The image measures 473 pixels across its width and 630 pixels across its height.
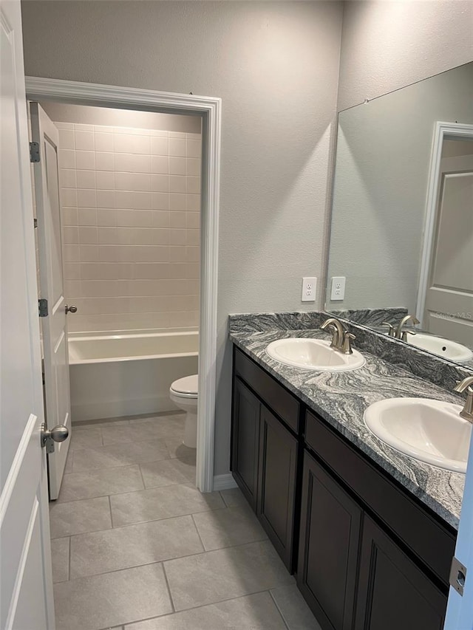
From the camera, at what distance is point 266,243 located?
239cm

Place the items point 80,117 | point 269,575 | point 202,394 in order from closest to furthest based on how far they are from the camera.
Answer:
point 269,575 → point 202,394 → point 80,117

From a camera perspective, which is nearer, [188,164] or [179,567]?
[179,567]

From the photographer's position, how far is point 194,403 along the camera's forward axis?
2.93 m

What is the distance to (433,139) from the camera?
1.78 meters

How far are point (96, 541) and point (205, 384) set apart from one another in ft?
2.99

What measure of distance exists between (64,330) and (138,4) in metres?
1.83

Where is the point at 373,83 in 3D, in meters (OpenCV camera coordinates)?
(0.63, -1.06, 2.09)

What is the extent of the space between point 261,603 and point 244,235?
1.65 meters

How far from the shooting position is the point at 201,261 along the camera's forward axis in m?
2.35

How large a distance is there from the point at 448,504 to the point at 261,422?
1.16 m

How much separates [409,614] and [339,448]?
46cm

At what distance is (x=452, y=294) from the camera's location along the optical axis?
1.72 metres

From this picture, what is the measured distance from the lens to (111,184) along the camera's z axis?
3.75 meters

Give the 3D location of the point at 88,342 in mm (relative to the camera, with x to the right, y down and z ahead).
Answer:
(-1239, 229, 3816)

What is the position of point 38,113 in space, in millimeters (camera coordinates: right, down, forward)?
(-923, -939, 2123)

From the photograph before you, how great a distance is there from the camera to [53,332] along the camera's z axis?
2.44 metres

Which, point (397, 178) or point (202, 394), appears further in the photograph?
point (202, 394)

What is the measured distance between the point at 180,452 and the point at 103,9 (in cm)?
246

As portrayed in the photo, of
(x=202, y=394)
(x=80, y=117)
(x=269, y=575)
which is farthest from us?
(x=80, y=117)

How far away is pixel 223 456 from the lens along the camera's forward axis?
8.54 feet

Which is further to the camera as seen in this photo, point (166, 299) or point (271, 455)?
point (166, 299)

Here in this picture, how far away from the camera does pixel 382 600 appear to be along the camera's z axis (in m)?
1.23
